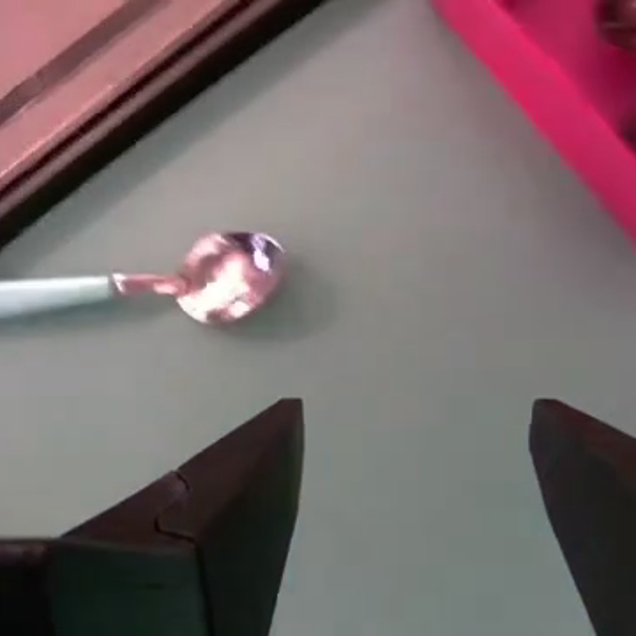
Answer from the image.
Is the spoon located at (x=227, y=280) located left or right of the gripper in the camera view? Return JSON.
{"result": "left"}
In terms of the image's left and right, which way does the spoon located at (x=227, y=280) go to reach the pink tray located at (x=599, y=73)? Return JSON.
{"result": "right"}
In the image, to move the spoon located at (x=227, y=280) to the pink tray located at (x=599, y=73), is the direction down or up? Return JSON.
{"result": "up"}
